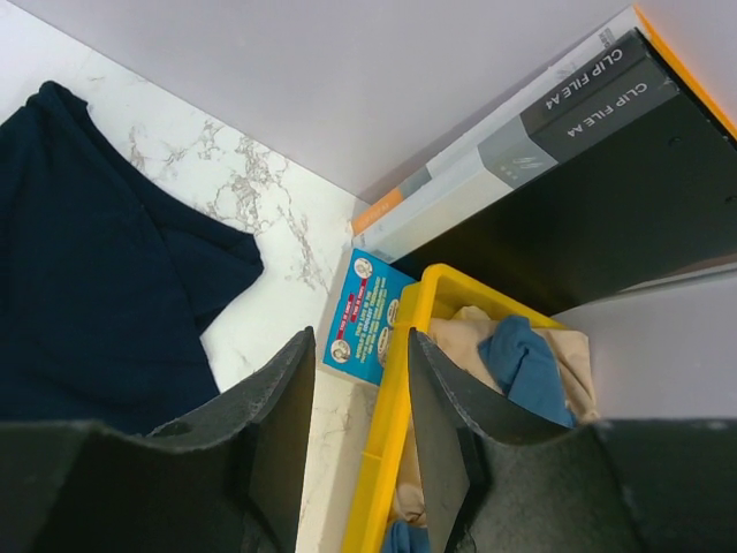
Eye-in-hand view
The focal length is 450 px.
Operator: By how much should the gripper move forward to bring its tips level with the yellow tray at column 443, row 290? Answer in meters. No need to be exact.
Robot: 0.20 meters
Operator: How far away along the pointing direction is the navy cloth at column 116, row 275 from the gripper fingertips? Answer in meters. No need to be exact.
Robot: 0.15 meters
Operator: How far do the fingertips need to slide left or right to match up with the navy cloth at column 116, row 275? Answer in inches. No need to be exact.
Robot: Left 8 inches
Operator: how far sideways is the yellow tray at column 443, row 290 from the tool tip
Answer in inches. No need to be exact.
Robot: Right 3 inches
